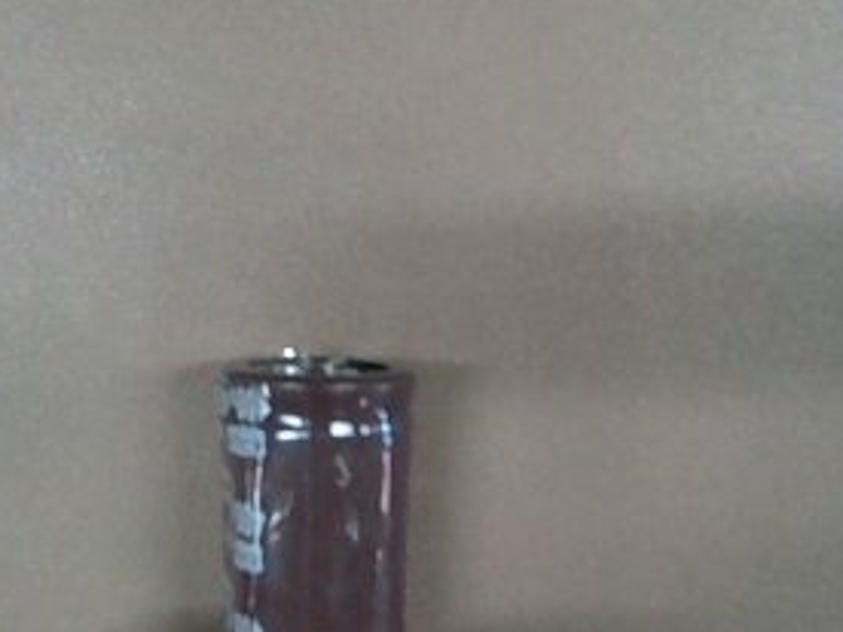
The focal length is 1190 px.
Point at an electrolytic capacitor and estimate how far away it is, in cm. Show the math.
Pixel: (319, 575)
Opposite edges: (231, 573), (406, 574)
Size in the image = sqrt((406 - 231)^2 + (574 - 573)^2) = 175 px
True size ≈ 2.5 cm
Distance = focal length * true size / size in the image = 1190 * 2.5 / 175 = 17.0 cm
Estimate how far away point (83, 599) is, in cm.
19.4
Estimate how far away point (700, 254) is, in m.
0.193
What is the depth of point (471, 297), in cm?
19.2
